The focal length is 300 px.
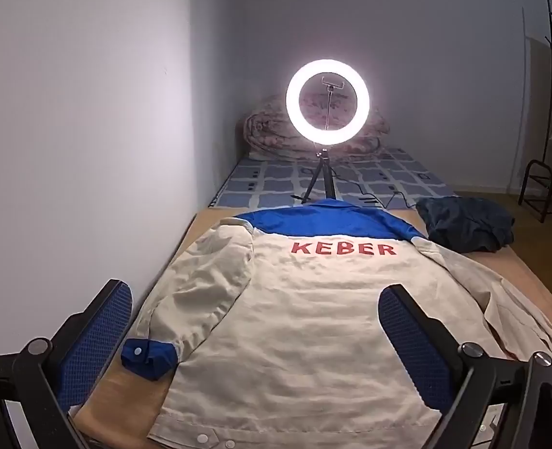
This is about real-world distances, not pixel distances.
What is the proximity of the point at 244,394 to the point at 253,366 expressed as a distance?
2.09 inches

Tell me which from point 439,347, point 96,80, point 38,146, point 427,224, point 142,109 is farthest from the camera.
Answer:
point 427,224

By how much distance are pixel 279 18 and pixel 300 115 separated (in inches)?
46.18

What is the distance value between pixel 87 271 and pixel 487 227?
94.8cm

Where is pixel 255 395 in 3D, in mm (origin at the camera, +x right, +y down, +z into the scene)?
(-24, 244, 370)

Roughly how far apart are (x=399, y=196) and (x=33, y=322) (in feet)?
3.84

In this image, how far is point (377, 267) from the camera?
2.117 feet

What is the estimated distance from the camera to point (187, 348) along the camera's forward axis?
0.43 m

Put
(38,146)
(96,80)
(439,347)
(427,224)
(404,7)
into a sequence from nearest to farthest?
(439,347)
(38,146)
(96,80)
(427,224)
(404,7)

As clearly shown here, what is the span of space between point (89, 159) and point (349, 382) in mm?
504

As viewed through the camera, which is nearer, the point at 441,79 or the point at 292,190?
the point at 292,190

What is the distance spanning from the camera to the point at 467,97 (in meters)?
1.69

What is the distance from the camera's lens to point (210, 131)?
979 mm

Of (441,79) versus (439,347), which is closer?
(439,347)

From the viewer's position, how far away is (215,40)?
91.2 centimetres

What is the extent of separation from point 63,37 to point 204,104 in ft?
2.11

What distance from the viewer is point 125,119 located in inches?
17.50

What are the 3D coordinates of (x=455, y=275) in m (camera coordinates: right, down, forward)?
(0.397, 0.119, 0.563)

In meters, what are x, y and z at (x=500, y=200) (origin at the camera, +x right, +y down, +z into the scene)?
(1.820, -0.150, 1.877)

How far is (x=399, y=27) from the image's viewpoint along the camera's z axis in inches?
59.26

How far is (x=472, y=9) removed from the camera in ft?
4.46

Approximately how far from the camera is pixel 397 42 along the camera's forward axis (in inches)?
61.29

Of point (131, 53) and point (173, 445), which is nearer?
point (173, 445)
